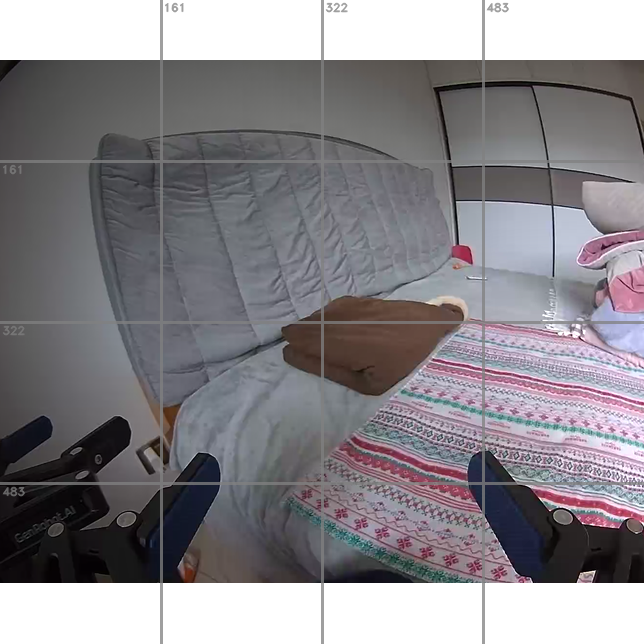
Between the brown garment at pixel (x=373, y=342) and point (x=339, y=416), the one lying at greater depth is the brown garment at pixel (x=373, y=342).
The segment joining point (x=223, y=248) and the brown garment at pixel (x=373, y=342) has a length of 39.6 cm.
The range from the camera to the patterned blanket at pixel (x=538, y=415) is 38.7 cm.
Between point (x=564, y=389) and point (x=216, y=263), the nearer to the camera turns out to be point (x=564, y=389).
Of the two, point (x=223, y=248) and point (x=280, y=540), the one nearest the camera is point (x=280, y=540).
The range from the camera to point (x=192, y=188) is 60.5 cm.
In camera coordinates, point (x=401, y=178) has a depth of 133.4 cm.
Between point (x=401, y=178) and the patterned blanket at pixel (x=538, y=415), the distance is 128.0 cm.
